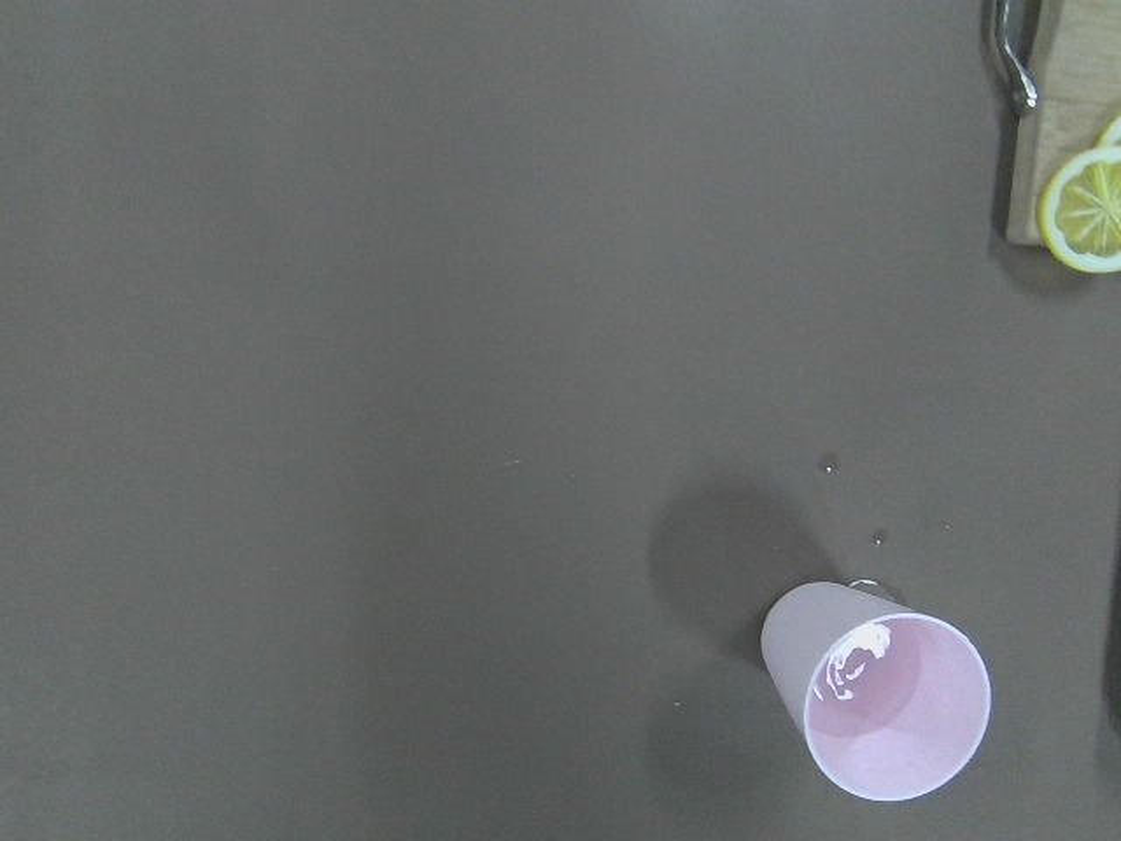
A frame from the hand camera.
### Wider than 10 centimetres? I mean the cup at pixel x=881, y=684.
Nope

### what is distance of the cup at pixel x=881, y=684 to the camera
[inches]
15.0 inches

